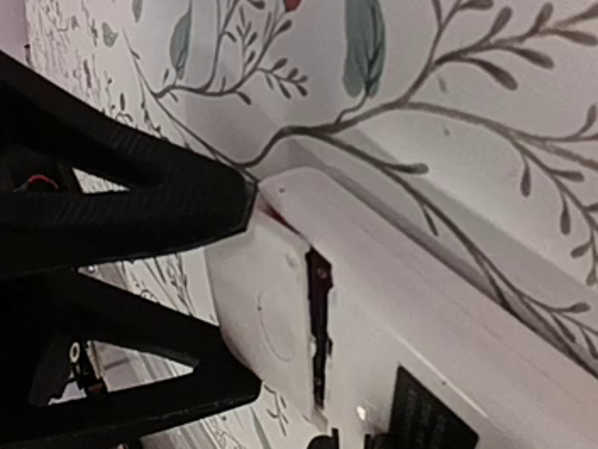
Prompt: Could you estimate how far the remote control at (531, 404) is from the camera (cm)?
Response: roughly 6.7cm

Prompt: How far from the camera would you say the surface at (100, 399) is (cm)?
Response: roughly 13.4cm

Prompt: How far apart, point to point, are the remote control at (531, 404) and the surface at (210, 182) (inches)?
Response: roughly 2.6in

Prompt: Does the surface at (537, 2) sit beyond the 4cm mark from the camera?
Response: yes

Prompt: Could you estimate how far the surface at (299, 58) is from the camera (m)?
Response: roughly 0.117m

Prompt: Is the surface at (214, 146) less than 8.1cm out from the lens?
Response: no

